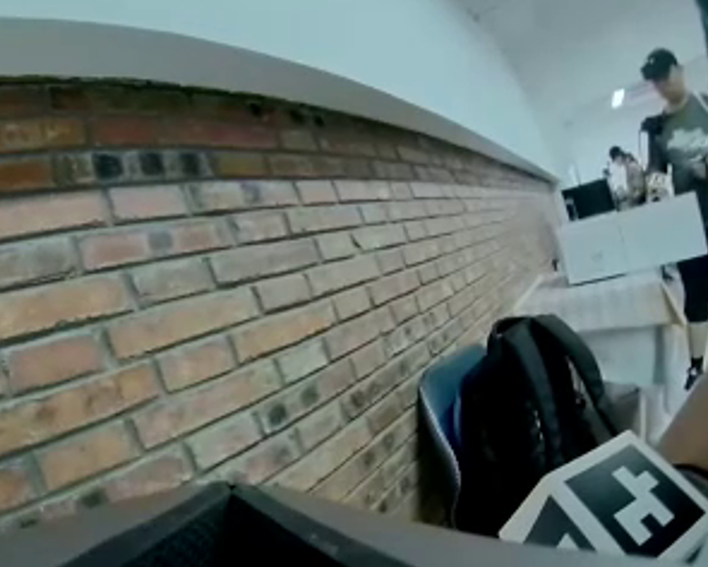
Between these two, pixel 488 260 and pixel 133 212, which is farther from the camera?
pixel 488 260

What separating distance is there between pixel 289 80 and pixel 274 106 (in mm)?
122

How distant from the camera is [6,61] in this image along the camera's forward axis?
0.817 ft

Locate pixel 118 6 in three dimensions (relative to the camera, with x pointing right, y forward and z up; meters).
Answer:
(-0.240, 0.309, 0.337)

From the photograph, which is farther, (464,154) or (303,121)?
(464,154)

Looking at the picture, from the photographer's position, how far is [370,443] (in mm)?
693

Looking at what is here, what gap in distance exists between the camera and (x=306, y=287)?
643mm

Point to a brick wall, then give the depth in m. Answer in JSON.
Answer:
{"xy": [46, 303], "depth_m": 0.301}

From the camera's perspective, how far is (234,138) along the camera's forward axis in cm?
59.3

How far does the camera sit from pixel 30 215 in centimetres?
30.4

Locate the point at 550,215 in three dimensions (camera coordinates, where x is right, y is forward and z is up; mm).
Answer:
(1877, 3524, 643)

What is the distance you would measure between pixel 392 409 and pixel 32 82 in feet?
2.83

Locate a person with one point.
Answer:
(697,159)

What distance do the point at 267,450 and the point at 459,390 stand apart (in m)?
0.48

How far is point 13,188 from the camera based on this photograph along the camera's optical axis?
292 millimetres

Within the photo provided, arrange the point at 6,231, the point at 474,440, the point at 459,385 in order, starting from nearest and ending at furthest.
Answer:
the point at 6,231
the point at 474,440
the point at 459,385

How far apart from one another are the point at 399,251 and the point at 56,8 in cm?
83.3

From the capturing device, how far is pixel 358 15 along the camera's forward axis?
824 millimetres

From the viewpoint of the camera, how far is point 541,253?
2.58 metres

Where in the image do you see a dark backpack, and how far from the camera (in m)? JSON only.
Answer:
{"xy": [529, 412], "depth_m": 0.672}
